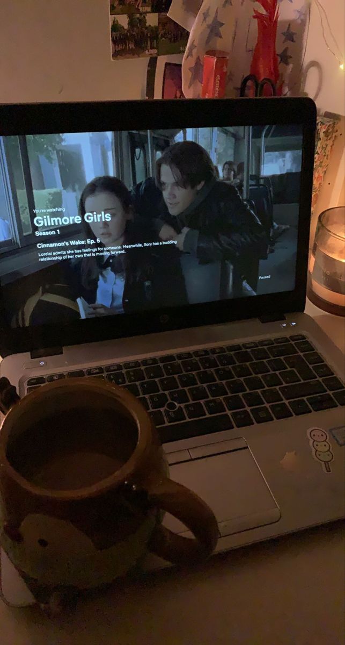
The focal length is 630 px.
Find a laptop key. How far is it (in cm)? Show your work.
Location: (196, 428)
Edges: (160, 435), (230, 420)
Size in the image = sqrt((230 - 160)^2 + (435 - 420)^2) = 72 px
Actual size: about 6.3 cm
Depth = focal length * actual size / size in the image = 630 * 6.3 / 72 = 55.1 cm
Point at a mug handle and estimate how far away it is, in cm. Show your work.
Location: (189, 517)
Edges: (167, 477), (195, 561)
Size in the image = sqrt((195 - 167)^2 + (561 - 477)^2) = 89 px
Actual size: about 5.5 cm
Depth = focal length * actual size / size in the image = 630 * 5.5 / 89 = 38.9 cm
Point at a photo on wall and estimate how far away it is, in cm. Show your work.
Location: (134, 35)
Edges: (111, 44), (158, 26)
Size in the image = sqrt((158 - 111)^2 + (44 - 26)^2) = 50 px
Actual size: about 5.6 cm
Depth = focal length * actual size / size in the image = 630 * 5.6 / 50 = 70.6 cm
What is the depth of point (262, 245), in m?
0.650
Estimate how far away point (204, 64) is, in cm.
71.3
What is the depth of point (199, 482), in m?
0.515
